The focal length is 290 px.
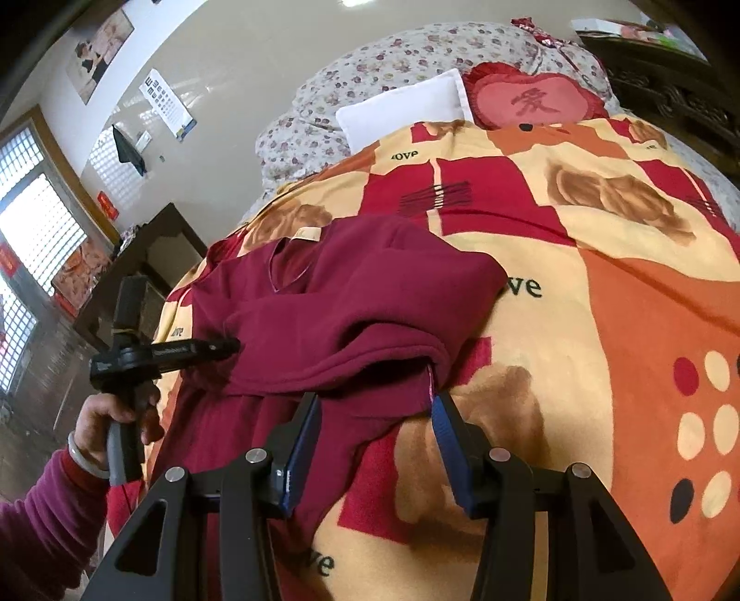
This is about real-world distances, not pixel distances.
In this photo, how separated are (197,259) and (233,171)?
0.83m

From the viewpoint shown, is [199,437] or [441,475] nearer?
[441,475]

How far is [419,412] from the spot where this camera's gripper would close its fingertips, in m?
0.07

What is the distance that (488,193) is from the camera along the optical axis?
1.087ft

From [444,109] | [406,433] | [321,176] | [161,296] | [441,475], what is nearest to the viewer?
[441,475]

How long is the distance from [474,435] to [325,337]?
141 millimetres

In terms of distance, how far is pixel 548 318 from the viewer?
0.18 meters

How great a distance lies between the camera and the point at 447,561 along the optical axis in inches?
4.73

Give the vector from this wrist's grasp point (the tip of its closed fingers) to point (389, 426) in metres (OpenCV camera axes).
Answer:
(0.011, 0.034, 0.069)

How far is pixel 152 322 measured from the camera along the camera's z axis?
203.5 centimetres

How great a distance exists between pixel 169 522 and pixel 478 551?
153mm

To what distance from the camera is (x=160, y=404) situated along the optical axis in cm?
35.1

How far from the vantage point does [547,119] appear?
1.544 feet

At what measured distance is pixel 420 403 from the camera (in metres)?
0.18

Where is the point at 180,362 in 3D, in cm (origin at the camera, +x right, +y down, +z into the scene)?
(-18.9, 3.4, 23.5)

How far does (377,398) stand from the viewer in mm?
202

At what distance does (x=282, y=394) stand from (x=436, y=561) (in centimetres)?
18.2

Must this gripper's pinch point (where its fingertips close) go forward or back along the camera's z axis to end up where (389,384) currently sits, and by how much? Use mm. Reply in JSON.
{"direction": "forward", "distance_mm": 70}

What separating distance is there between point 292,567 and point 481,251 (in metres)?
0.30

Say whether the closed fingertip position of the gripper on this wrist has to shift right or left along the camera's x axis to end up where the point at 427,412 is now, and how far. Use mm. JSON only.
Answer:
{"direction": "right", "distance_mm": 38}

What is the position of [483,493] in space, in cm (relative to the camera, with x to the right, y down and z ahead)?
(3.1, 4.6, 6.6)

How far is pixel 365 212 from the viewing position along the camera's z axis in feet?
1.42

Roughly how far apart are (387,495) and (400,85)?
3.275ft

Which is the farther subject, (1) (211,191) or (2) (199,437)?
(1) (211,191)

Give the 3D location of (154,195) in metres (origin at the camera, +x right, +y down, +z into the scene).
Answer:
(-1.472, -0.893, 1.358)

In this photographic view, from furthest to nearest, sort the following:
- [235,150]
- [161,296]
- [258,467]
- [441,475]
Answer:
[161,296]
[235,150]
[441,475]
[258,467]

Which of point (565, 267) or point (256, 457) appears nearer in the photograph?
point (256, 457)
